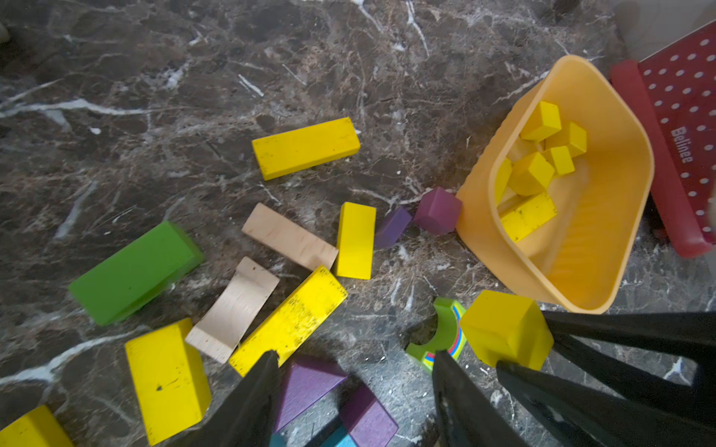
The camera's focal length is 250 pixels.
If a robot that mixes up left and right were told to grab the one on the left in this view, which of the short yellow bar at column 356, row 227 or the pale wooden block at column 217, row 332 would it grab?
The short yellow bar
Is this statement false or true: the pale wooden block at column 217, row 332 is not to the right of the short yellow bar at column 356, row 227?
True
